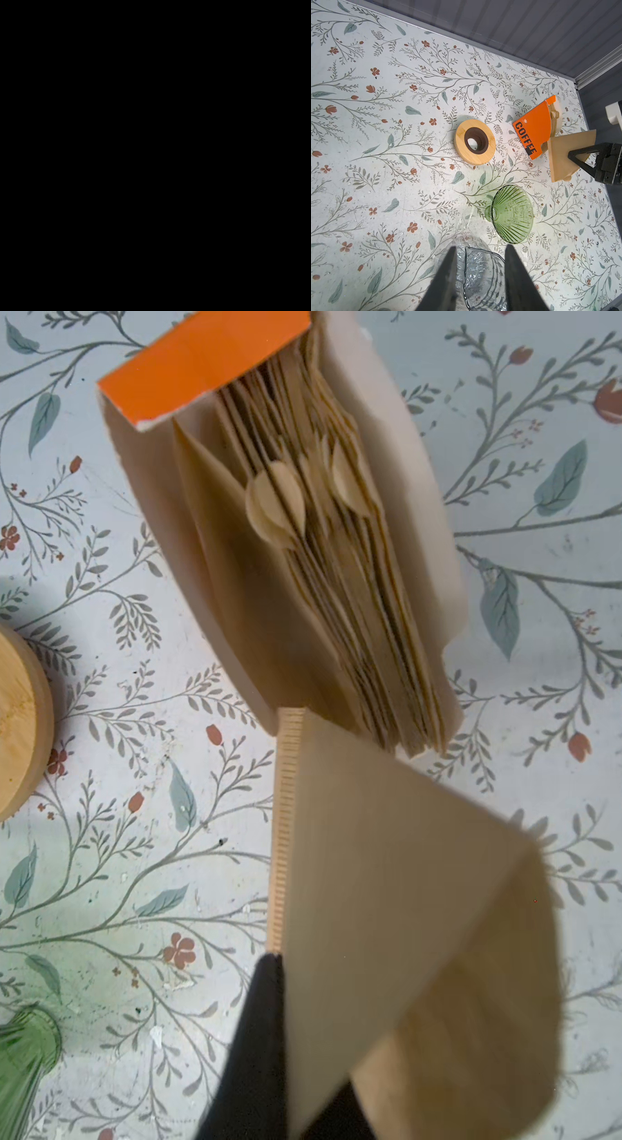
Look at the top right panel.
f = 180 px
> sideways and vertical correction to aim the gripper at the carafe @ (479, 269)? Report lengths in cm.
Right 0.0 cm, down 24.9 cm
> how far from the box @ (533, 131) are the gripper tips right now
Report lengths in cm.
39.6 cm
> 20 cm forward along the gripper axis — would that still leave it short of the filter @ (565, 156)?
Yes
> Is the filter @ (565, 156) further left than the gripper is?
No
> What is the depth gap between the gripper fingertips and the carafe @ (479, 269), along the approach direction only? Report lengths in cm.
15.0 cm
